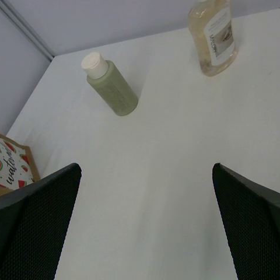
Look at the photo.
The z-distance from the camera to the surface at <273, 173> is 34.9 centimetres.
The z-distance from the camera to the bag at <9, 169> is 48.1 centimetres.
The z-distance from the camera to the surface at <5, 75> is 79.6 centimetres.
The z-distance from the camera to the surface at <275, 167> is 35.3 centimetres.
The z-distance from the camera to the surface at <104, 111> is 60.8 centimetres.
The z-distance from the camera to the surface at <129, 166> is 48.3 centimetres.
